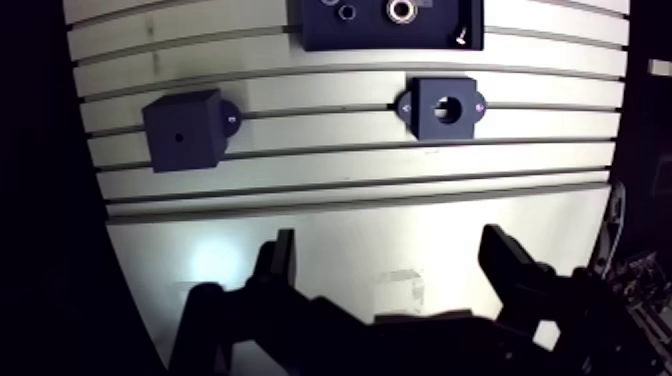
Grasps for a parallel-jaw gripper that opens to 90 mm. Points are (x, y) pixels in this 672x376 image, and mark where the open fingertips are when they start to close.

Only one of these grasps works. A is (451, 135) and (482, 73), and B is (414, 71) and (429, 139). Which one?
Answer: B

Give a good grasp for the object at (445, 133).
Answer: [[413, 139], [425, 70]]

